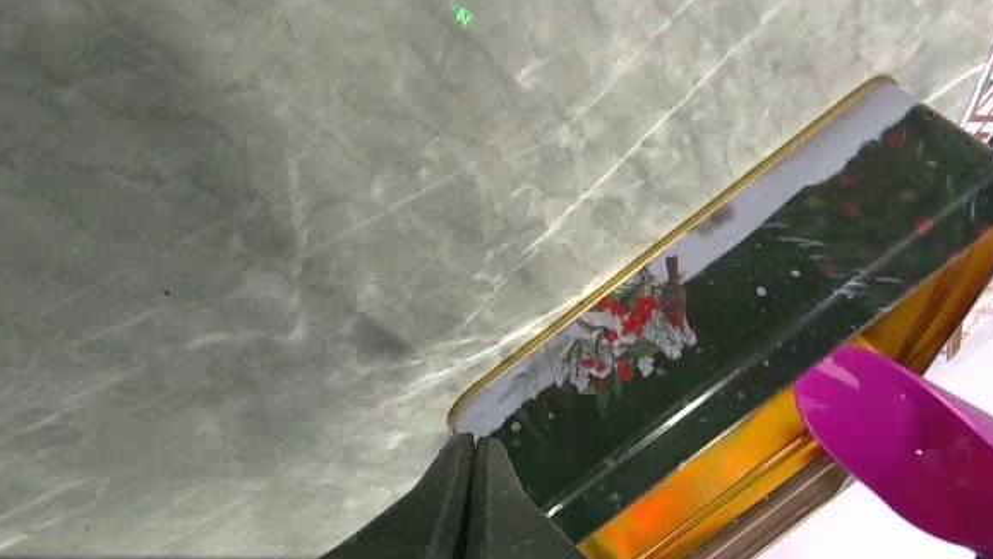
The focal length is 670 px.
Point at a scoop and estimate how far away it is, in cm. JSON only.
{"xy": [944, 462], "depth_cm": 28.7}
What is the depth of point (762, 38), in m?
0.152
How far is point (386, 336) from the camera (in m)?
0.158
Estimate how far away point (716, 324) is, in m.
0.181
